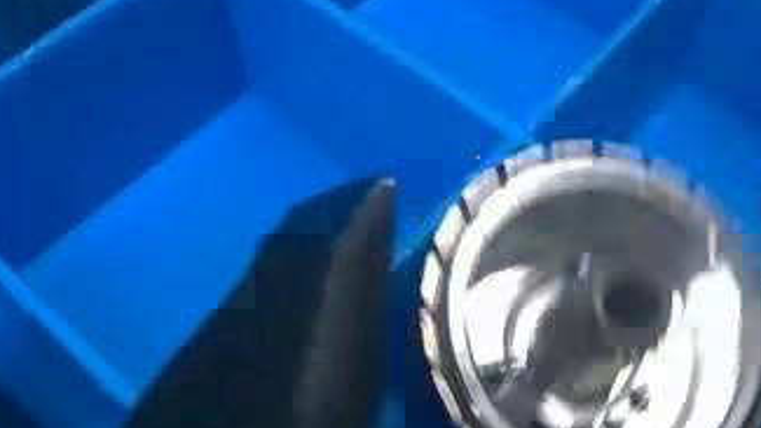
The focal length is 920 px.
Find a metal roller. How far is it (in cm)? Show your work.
Location: (598, 321)
Endpoints: (457, 424), (736, 239)
Size in the image = sqrt((736 - 457)**2 + (424 - 239)**2) = 335 px
Actual size ~ 3.6 cm
Distance from the camera = focal length * actual size / size in the image = 920 * 3.6 / 335 = 9.9 cm
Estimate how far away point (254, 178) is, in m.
0.153
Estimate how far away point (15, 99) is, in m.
0.129
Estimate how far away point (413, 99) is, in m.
0.132
